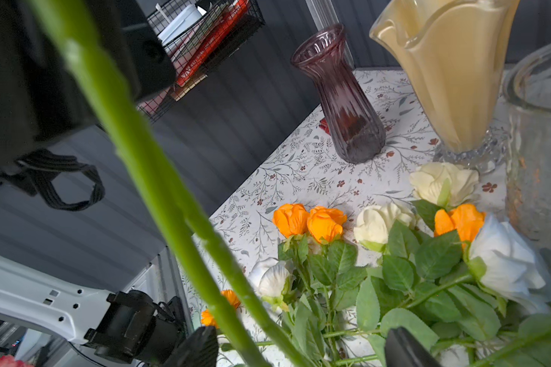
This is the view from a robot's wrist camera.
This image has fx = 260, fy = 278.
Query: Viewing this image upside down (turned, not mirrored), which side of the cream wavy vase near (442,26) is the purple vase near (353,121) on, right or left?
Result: Right.
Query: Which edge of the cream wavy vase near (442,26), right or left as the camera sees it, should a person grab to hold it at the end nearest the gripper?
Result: Left.
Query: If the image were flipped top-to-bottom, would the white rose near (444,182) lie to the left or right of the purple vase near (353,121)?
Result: Right.
